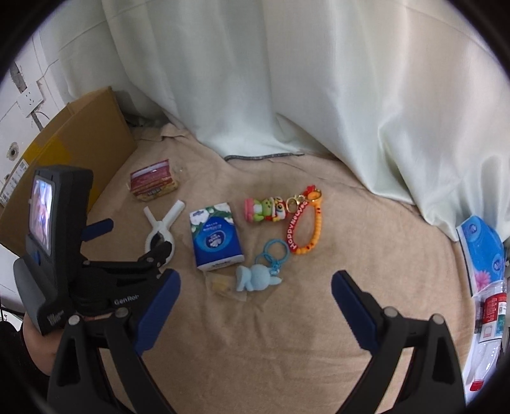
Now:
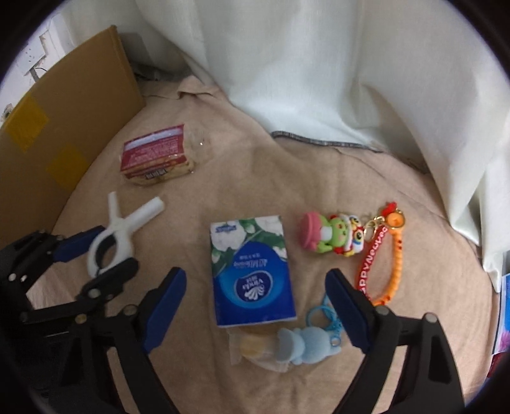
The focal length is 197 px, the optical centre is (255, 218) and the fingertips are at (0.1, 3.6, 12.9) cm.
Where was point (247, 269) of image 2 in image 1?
[211, 231]
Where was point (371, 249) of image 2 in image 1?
[294, 215]
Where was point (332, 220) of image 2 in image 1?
[262, 201]
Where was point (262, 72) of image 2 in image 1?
[216, 117]
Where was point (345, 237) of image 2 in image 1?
[270, 208]
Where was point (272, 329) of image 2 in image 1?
[232, 271]
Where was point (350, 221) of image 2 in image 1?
[273, 199]
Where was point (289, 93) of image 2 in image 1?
[236, 128]
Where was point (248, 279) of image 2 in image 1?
[211, 236]
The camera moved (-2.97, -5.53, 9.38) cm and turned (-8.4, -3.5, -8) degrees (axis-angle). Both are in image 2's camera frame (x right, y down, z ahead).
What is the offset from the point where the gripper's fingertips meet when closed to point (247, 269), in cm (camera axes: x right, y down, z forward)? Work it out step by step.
Same point in image 1: (211, 231)
Lens distortion: small
With the camera's turn undone = (211, 231) rotated by (8.4, 3.5, 8) degrees = (224, 197)
Parallax in y = 197 - 269 = -72 px
Pixels from centre = 197 - 218 = -21 px
Depth = (focal length × move down - pixels from centre × move ahead) / parallax = (197 × (-5.53) - (-21) × 9.38) / (-72) = (-1089.41 - (-196.98)) / (-72) = -892.43 / (-72) = 12.4 cm
Right of the camera = (x - centre x) × depth / focal length = (247 - 255) × 12.4 / 197 = -0.5 cm
Down from the camera = (y - centre y) × depth / focal length = (269 - 218) × 12.4 / 197 = 3.2 cm
Offset = (right, down, depth) - fingertips = (-0.5, 3.2, 12.4) - (0.1, 3.6, 12.9) = (-0.6, -0.4, -0.5) cm
Between the fingers? yes
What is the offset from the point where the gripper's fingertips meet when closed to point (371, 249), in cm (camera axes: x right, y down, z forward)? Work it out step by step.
Same point in image 1: (294, 215)
Lens distortion: too large to triangulate
Estimated depth ≈ 13.9 cm
Right of the camera ≈ 9.5 cm
Down from the camera ≈ 2.5 cm
Offset = (right, down, depth) - fingertips = (9.5, 2.5, 13.9) - (0.1, 3.6, 12.9) = (9.4, -1.1, 1.0) cm
Between the fingers? no
